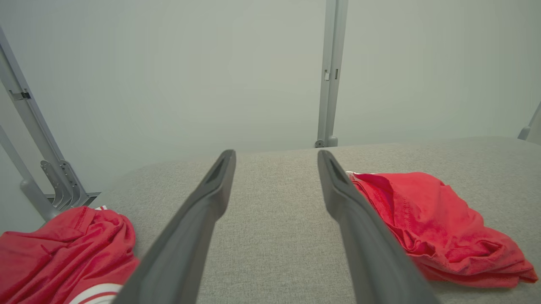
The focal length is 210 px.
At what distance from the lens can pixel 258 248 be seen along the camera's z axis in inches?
10.16

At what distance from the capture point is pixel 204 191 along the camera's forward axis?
0.076 m

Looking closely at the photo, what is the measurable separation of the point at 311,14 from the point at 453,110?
69.8cm

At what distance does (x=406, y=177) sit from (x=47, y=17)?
0.953 m

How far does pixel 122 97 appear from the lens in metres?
0.666

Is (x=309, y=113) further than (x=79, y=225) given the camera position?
Yes

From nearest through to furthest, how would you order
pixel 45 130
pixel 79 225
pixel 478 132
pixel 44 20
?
pixel 79 225
pixel 44 20
pixel 45 130
pixel 478 132

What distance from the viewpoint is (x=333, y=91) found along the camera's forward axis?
745mm

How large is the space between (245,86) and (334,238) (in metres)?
0.561

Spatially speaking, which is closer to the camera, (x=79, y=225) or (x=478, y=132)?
(x=79, y=225)

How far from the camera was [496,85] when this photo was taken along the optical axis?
0.786 meters

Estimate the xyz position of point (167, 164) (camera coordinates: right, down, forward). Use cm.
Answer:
(-23.4, 4.4, 46.5)

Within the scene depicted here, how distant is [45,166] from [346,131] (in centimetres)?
115.4

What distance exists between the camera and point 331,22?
2.094 feet

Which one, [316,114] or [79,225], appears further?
[316,114]

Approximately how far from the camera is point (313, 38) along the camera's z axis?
65.1cm

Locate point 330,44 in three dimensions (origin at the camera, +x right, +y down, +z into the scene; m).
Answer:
(0.193, -0.329, 0.668)

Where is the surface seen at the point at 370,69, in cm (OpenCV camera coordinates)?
(34.8, -26.5, 72.1)

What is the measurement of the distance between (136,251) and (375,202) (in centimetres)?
30.8

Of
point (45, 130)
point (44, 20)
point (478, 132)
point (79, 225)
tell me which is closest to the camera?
point (79, 225)

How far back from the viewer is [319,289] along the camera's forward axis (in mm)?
216

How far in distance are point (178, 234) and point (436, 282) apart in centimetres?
27.9

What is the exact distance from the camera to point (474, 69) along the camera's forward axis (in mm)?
748
